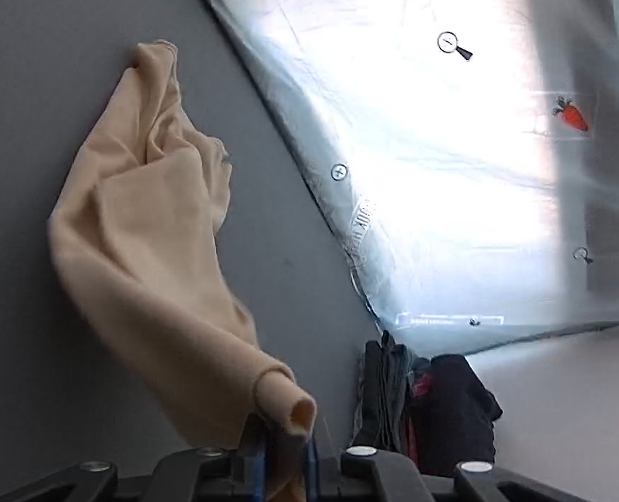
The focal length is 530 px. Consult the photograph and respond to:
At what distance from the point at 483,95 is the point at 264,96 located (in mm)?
316

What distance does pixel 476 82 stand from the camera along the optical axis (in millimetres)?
691

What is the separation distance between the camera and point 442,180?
845mm

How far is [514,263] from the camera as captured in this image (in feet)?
3.09

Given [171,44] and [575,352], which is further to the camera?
[575,352]

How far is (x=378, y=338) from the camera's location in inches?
41.95

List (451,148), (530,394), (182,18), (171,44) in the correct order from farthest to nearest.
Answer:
(530,394), (451,148), (182,18), (171,44)

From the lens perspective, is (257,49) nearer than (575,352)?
Yes

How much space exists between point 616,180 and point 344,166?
46.6 cm

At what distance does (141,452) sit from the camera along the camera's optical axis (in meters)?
0.38

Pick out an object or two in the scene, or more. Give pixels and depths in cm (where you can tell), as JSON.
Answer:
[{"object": "beige garment", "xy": [140, 229]}, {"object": "translucent curtain", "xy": [466, 71], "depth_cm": 68.0}]

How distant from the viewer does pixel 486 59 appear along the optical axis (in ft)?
2.17

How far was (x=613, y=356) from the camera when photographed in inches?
39.70

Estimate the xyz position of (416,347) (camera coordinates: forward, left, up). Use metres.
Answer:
(1.103, -0.231, -0.204)

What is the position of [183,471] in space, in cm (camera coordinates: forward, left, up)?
(9.1, 2.4, -4.1)

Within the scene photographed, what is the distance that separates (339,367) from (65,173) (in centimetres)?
57.3

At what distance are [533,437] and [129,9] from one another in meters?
1.03

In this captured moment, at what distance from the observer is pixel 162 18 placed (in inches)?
21.23
